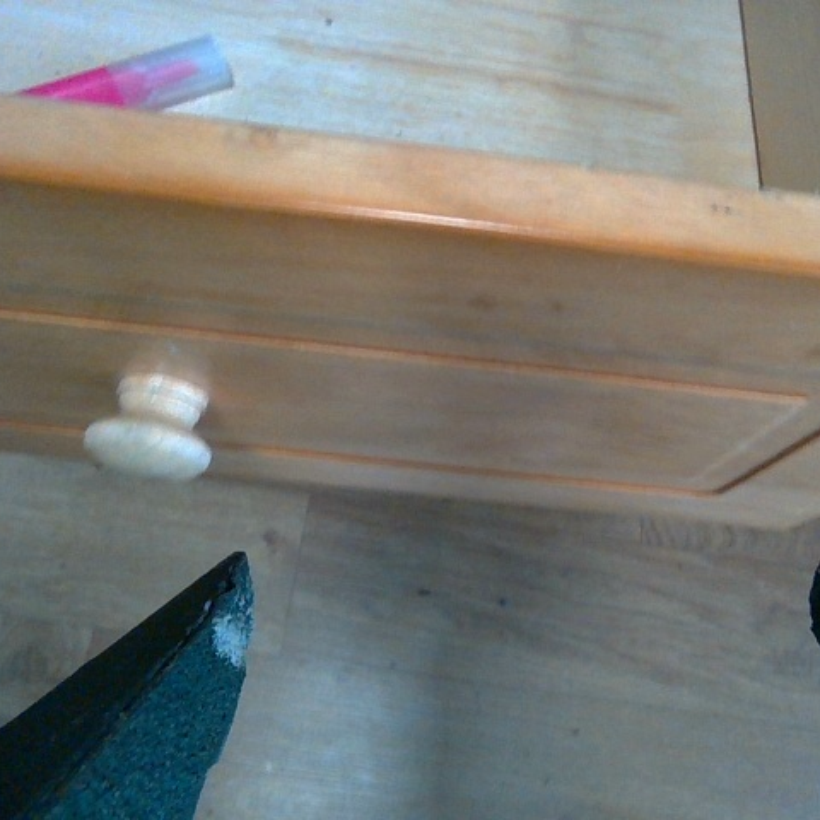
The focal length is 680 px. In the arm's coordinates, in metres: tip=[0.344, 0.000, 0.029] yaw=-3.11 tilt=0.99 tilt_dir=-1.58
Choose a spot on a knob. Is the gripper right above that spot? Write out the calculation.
Knob: at (151, 443)
Going straight down, the gripper lands at: (435, 711)
Offset right in the picture ≈ -0.070 m
Offset up in the picture ≈ 0.030 m
Picture right, in the arm's axes = (cos(yaw), sin(yaw)) = (cos(-3.11), sin(-3.11)) = (-1.000, -0.032)
Picture up, in the arm's axes = (-sin(yaw), cos(yaw)) = (0.032, -1.000)
Move = offset right * picture right + offset up * picture up = -0.070 * (-1.000, -0.032) + 0.030 * (0.032, -1.000) = (0.071, -0.028) m
Goal = tip + move = (0.344, 0.000) + (0.071, -0.028) = (0.415, -0.028) m
Distance to move = sqrt(0.071^2 + (-0.028)^2) = 0.076 m
Lined up (within 0.02 m)? 0.076 >= 0.02, so no
